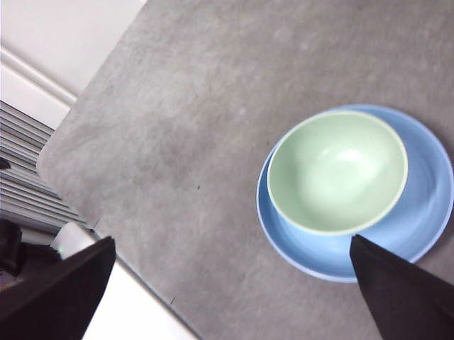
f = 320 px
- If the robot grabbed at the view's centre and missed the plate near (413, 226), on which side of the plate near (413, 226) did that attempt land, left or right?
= left
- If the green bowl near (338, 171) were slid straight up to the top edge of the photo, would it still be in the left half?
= no
